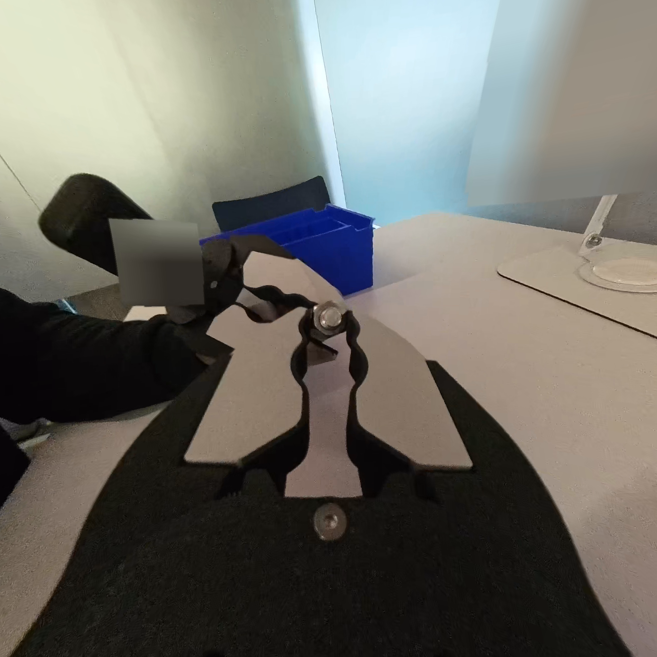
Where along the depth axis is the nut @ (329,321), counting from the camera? About 125 millimetres.
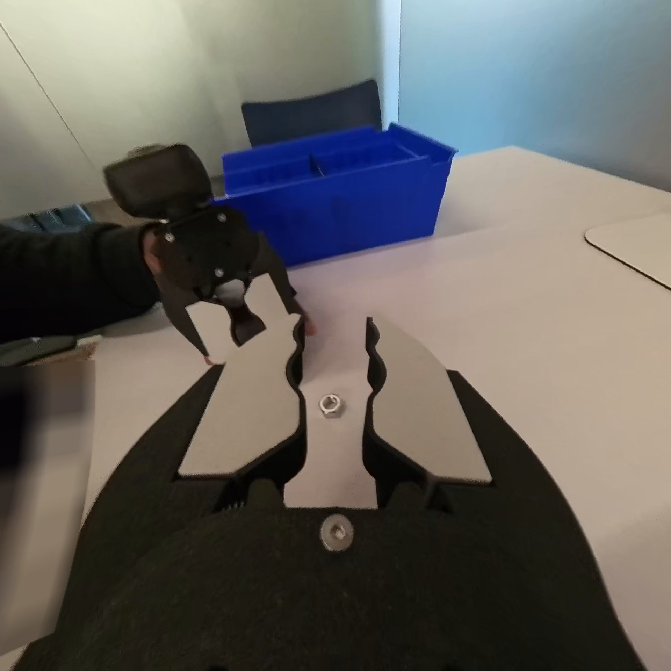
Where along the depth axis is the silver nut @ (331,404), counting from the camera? About 223 millimetres.
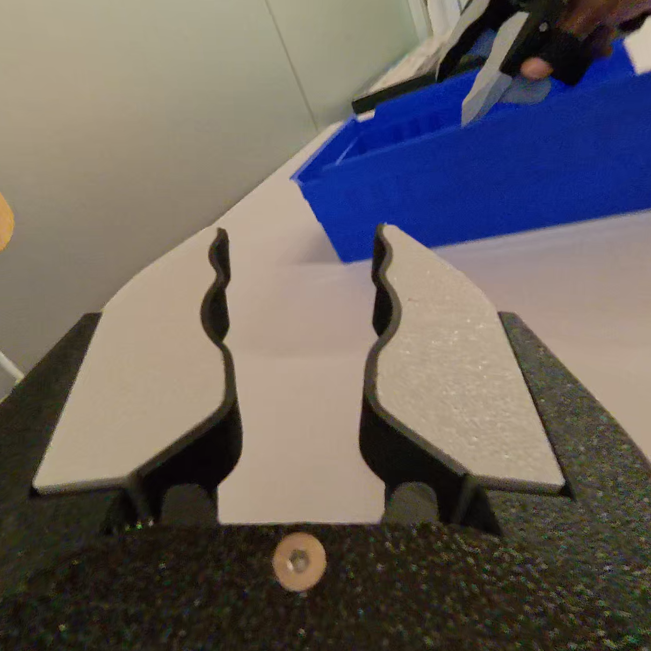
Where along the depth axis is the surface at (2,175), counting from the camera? About 477 millimetres.
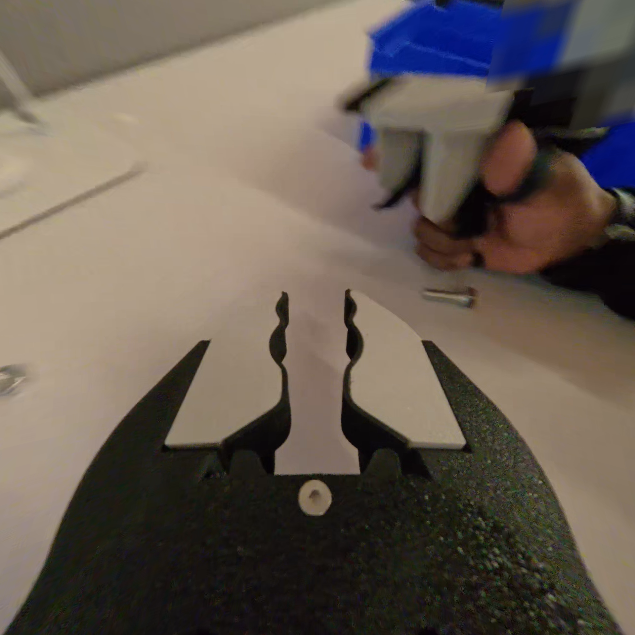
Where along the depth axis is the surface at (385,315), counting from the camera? About 110 millimetres.
